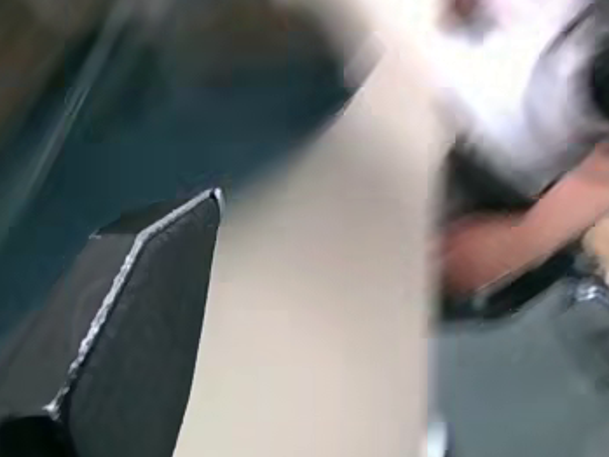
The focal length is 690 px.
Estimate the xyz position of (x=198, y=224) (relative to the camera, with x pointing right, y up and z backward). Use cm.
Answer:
(-1.4, 0.1, -9.6)

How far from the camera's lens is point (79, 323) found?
68 mm

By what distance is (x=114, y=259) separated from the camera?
0.076 meters

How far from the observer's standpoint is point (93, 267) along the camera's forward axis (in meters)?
0.075

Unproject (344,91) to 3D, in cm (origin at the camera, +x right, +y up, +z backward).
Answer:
(2.3, 7.8, -38.7)

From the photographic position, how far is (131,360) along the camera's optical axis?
0.242ft

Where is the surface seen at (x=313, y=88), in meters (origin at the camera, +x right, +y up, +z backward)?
(0.005, 0.073, -0.355)

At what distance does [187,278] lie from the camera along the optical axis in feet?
0.302

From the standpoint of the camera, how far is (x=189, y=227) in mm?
92

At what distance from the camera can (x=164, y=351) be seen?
0.272 feet

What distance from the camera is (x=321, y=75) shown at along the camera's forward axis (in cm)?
37.1

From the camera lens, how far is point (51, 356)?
6.6cm
